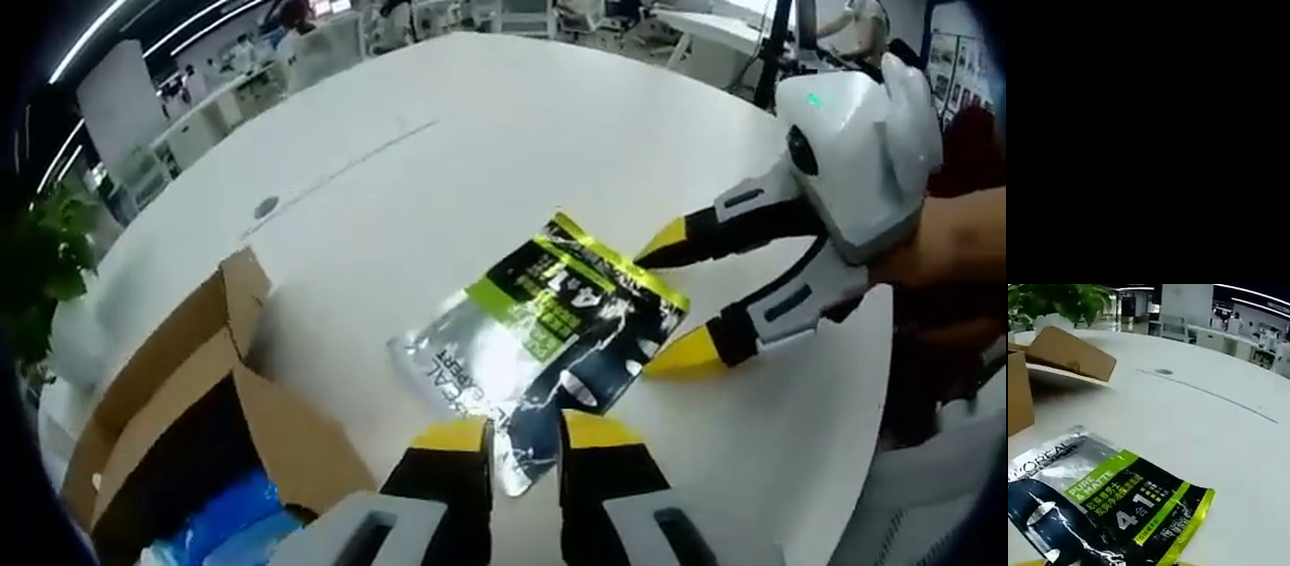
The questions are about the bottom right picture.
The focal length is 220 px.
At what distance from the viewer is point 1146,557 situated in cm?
11.3

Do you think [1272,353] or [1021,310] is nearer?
[1021,310]

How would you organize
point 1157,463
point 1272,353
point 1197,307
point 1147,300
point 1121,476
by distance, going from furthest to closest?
point 1147,300 > point 1197,307 > point 1272,353 > point 1157,463 > point 1121,476

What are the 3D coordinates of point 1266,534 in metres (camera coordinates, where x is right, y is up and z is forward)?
(0.098, -0.080, 0.138)

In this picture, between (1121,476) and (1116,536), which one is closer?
(1116,536)

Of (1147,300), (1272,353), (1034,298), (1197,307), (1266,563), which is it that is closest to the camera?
(1266,563)

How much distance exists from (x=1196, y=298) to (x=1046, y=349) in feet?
18.430

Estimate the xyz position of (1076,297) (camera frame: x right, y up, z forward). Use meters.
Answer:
(-0.204, 0.421, 0.581)

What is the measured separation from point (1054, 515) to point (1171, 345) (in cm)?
83.8

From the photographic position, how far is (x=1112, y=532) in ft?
0.409

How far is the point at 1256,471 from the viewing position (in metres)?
0.206

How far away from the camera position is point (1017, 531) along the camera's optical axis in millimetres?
113

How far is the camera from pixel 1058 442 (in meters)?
0.202

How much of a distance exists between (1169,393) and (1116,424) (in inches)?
5.37

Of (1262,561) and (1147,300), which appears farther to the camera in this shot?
(1147,300)

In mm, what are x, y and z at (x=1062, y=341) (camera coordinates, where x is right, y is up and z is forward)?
(-92, 99, 219)

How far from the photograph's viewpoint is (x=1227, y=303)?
539.5cm

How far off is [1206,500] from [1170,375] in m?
0.329

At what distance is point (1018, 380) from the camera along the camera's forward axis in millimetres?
195

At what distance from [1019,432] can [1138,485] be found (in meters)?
0.153

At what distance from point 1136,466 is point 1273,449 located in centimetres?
18.7

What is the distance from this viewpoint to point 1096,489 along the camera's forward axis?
155mm

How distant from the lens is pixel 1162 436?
0.236 m
